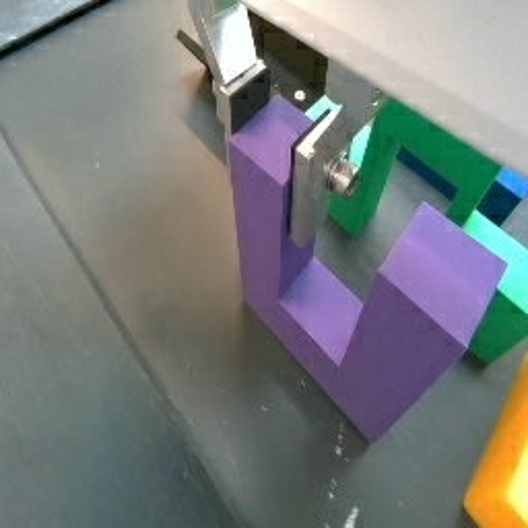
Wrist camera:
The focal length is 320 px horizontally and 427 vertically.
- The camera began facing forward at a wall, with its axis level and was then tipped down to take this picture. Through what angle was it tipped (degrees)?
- About 58 degrees
